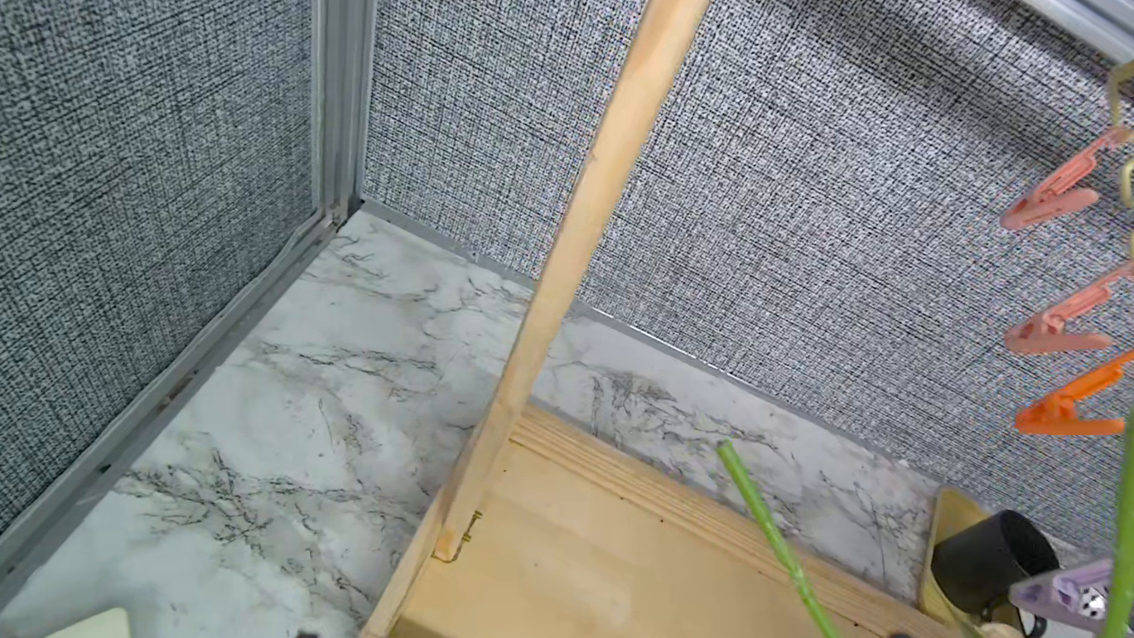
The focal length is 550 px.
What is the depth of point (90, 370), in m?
0.431
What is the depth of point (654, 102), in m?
0.192
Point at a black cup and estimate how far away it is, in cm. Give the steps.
Location: (997, 551)
Edges: (945, 595), (1036, 527)
Span in the image = √((1036 − 945)² + (595 − 527)²) = 114 px
Actual span ≈ 12.0 cm
Depth = focal length × actual span / span in the image = 550 × 12.0 / 114 = 57.9 cm
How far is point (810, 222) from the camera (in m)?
0.602
